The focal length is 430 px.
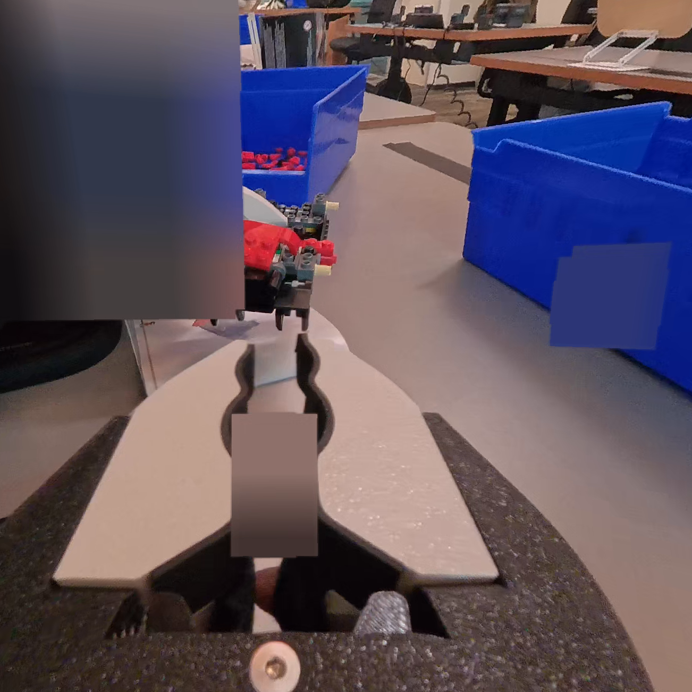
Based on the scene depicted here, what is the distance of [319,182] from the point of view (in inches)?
17.54

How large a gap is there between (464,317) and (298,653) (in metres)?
0.309

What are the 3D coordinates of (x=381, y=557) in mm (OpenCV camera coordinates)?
(5, 33, 65)

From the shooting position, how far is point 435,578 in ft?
0.208

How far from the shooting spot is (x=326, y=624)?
15.5 cm

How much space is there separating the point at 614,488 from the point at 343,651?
22.0 cm

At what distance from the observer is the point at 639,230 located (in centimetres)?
27.6

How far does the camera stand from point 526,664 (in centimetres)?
5.5

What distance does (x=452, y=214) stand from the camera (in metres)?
0.501

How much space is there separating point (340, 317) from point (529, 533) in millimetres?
262

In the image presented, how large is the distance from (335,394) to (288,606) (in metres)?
0.109

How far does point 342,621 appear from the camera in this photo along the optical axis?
15.7 cm

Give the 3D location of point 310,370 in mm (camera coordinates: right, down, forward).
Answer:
(-11, 7, 113)

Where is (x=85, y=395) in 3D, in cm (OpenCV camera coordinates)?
(-16.0, 3.1, 23.7)

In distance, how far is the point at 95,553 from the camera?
0.192 feet

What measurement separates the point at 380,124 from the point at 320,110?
1.572 feet

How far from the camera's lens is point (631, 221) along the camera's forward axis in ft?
0.913
